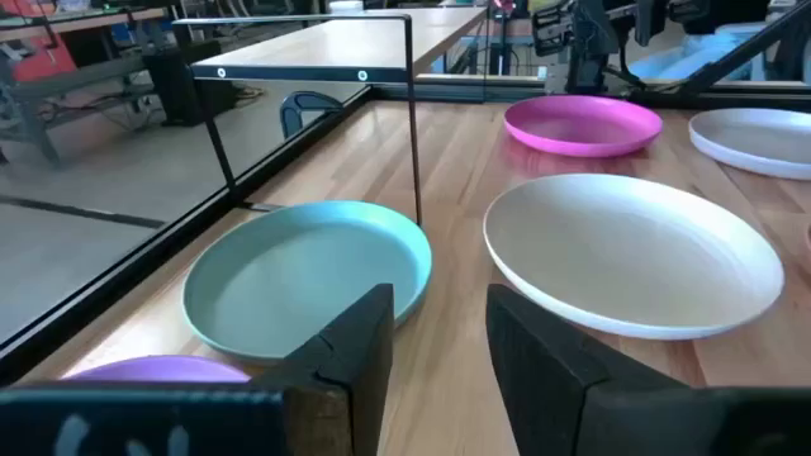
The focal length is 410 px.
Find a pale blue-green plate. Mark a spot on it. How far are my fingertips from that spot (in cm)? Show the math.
Where the fingertips would meet: pixel (446, 303), depth ≈ 11.0 cm
Pale blue-green plate: pixel (285, 271), depth ≈ 33.9 cm
Forward = object depth - fingertip depth = 33.9 - 11.0 = 22.9 cm
Right of the fingertips ≈ -11.1 cm
Down from the fingertips ≈ 1.4 cm
Total distance = √(forward² + right² + down²) = √(22.9² + (-11.1)² + 1.4²) = 25.5 cm
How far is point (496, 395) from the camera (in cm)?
23.3
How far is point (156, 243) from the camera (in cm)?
36.2
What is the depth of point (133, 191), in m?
2.293
